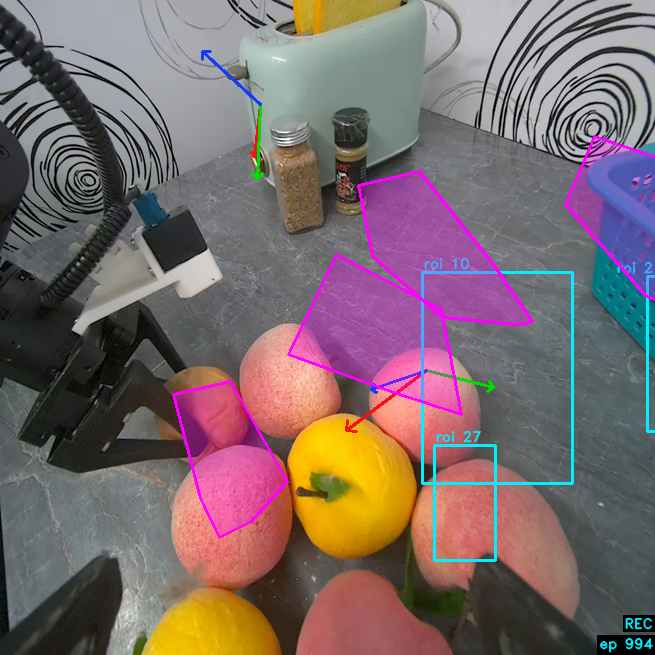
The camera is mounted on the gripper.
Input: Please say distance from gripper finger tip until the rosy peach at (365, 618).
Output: Around 108 millimeters to the rosy peach at (365, 618).
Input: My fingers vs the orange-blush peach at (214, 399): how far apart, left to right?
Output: I'd say 59 millimeters to the left.
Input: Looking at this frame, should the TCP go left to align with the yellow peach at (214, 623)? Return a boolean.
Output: True
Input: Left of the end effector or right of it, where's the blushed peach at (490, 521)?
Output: Confirmed: right.
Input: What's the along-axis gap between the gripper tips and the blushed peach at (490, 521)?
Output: Approx. 57 millimeters.
